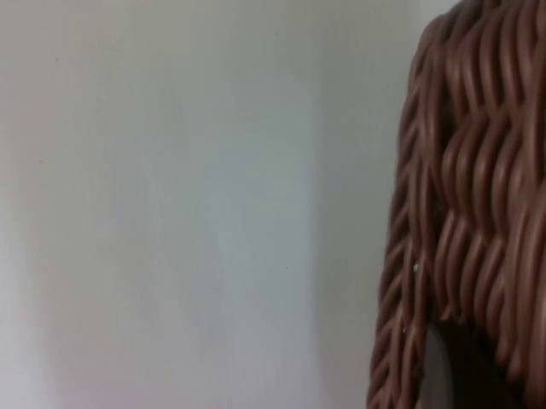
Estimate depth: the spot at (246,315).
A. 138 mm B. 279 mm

B. 279 mm

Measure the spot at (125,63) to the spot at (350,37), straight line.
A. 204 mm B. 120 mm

B. 120 mm

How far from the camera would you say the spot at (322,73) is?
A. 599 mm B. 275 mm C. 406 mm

B. 275 mm

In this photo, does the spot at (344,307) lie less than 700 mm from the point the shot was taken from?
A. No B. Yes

B. Yes

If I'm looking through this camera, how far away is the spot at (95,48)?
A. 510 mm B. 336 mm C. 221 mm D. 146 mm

C. 221 mm

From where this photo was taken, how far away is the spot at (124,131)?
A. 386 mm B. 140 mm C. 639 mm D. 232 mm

D. 232 mm

